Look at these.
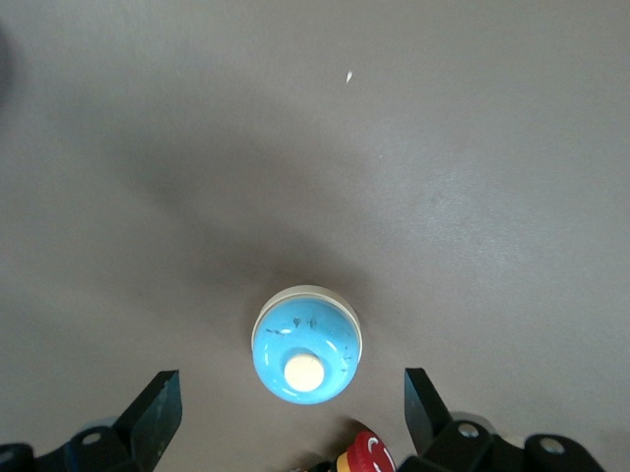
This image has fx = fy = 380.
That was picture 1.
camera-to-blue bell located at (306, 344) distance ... 7.5 inches
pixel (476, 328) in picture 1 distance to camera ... 8.9 inches
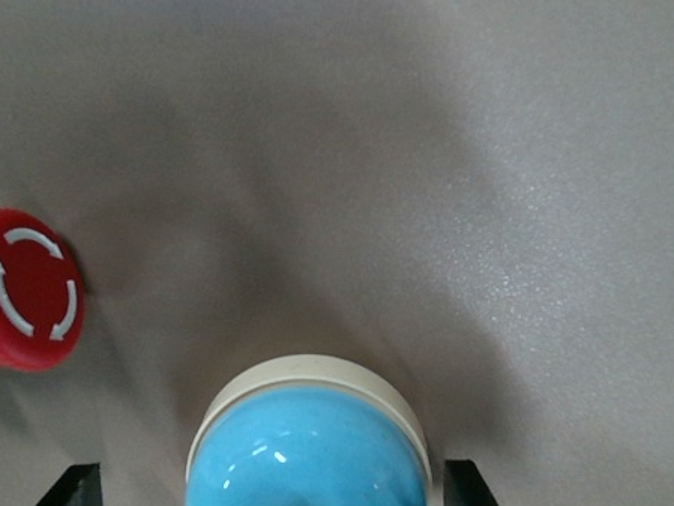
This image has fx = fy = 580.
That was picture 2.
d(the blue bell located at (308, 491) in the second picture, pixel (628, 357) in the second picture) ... 3.5 inches
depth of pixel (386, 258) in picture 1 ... 8.7 inches
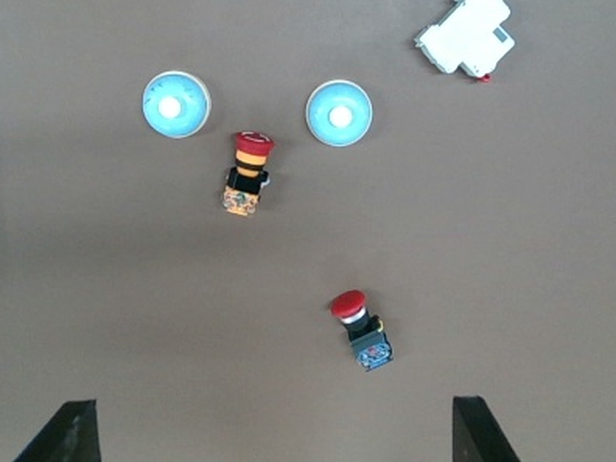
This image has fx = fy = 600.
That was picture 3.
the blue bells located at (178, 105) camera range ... 21.5 inches
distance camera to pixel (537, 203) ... 24.0 inches
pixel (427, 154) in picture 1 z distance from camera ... 8.3 inches
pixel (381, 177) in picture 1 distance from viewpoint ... 8.4 inches
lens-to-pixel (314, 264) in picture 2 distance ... 5.8 inches
